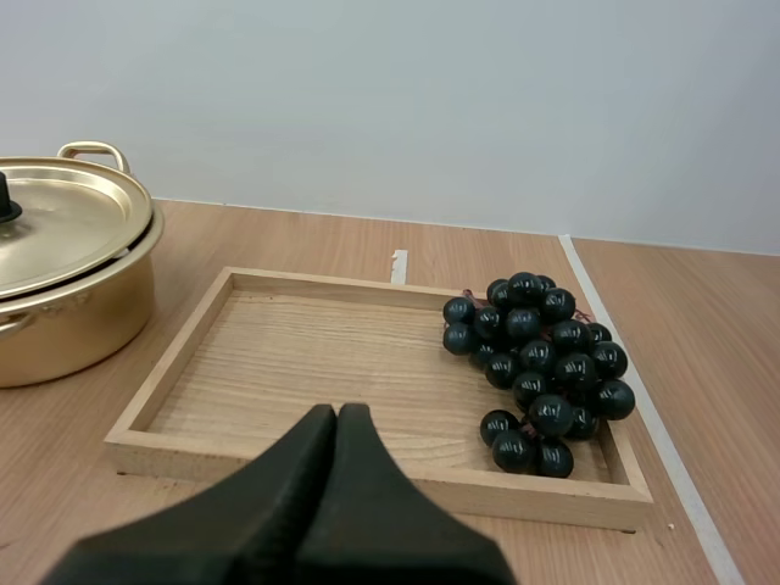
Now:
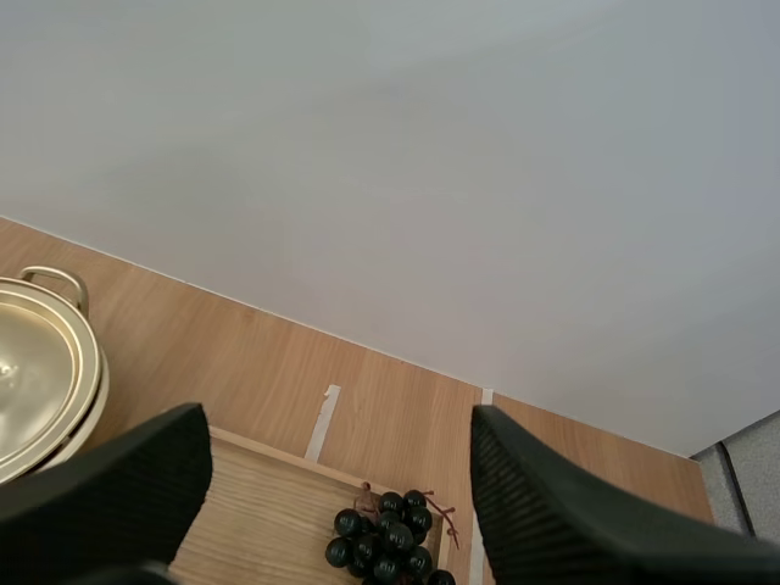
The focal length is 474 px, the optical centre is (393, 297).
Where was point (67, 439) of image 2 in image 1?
[125, 251]
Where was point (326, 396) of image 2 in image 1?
[394, 258]
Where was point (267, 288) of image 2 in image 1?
[307, 177]
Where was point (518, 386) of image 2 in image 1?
[594, 219]
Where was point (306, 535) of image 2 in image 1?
[414, 348]
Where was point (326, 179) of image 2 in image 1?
[342, 0]
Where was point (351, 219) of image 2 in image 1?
[376, 44]
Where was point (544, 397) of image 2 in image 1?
[626, 225]
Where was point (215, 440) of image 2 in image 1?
[286, 285]
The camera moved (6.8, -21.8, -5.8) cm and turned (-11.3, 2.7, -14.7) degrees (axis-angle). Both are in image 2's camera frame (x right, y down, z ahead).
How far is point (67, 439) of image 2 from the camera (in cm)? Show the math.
In image 1: (125, 251)
Lens distortion: small
Without the rotation = (125, 251) rotated by (11.3, -2.7, 14.7) degrees = (114, 75)
Parallax in y = 75 - 439 = -364 px
Pixels from centre = 75 - 297 = -222 px
Depth = (focal length · move down - pixels from centre · move ahead) / parallax = (474 · (-21.8) - (-222) · (-5.8)) / (-364) = (-10333.2 - 1287.6) / (-364) = -11620.8 / (-364) = 31.9 cm
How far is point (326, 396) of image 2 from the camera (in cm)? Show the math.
In image 1: (394, 258)
Lens distortion: small
Without the rotation = (394, 258) rotated by (11.3, -2.7, 14.7) degrees = (394, 161)
Parallax in y = 161 - 396 = -235 px
Pixels from centre = 161 - 297 = -136 px
Depth = (focal length · move down - pixels from centre · move ahead) / parallax = (474 · (-21.8) - (-136) · (-5.8)) / (-235) = (-10333.2 - 788.8) / (-235) = -11122 / (-235) = 47.3 cm
